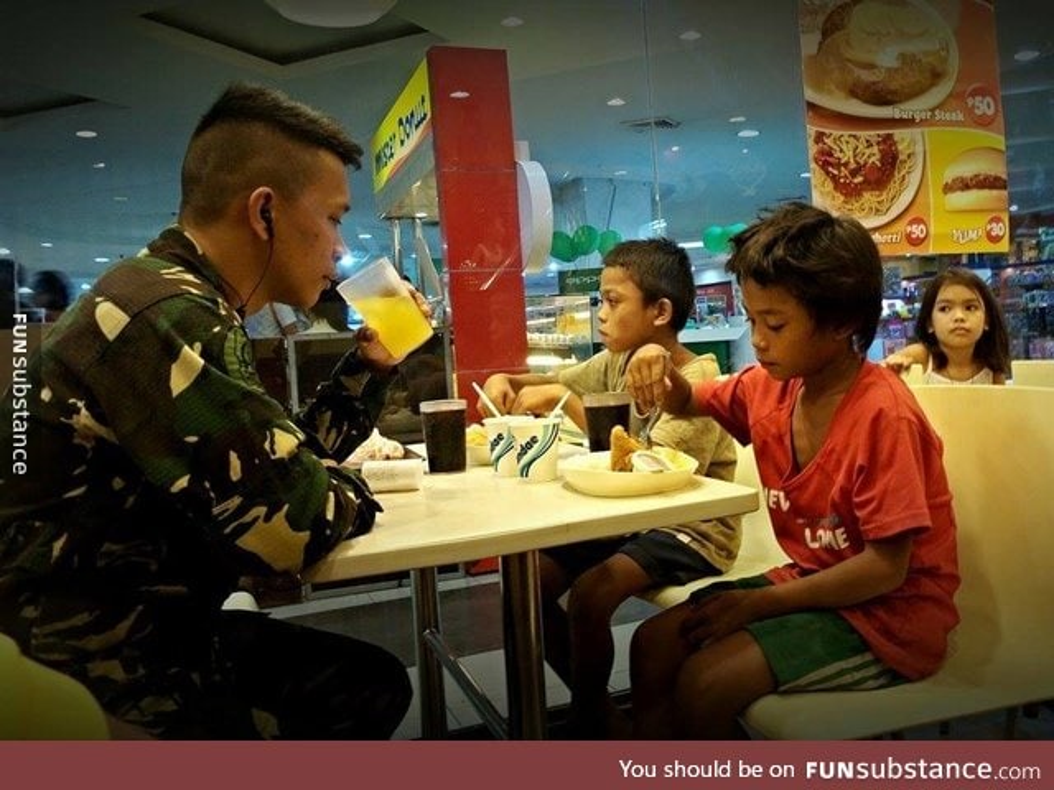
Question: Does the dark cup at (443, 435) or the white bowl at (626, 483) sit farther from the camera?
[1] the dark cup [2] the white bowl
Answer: [1]

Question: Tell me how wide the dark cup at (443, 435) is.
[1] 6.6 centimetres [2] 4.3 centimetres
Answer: [1]

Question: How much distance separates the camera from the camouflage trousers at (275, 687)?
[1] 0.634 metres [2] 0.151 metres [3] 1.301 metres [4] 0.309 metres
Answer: [3]

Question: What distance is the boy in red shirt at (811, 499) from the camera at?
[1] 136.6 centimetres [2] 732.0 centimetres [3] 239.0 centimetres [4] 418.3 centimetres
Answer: [1]

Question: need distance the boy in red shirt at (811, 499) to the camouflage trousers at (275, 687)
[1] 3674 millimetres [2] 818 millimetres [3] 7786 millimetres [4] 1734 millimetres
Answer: [2]

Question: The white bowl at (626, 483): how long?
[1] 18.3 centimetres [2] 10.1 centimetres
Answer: [1]

